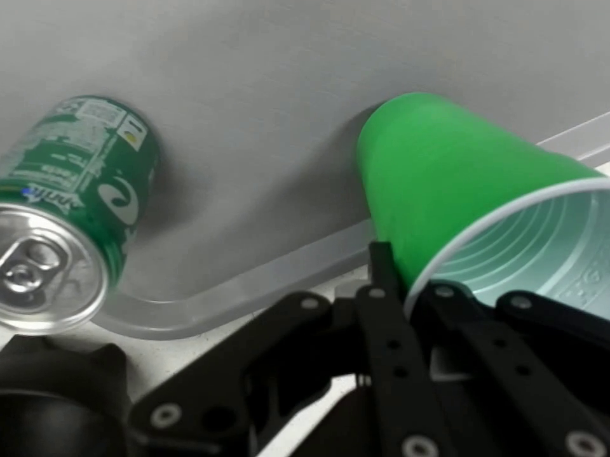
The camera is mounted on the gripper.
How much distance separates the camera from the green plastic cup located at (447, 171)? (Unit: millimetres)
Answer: 146 mm
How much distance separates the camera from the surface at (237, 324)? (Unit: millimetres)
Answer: 326 mm
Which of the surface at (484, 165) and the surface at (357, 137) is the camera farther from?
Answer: the surface at (357, 137)
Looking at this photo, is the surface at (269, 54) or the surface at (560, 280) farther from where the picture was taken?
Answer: the surface at (269, 54)
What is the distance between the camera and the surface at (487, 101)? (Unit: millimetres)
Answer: 245 mm
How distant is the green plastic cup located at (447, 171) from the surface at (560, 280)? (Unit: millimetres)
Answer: 73 mm
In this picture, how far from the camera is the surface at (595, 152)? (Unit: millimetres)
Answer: 254 mm
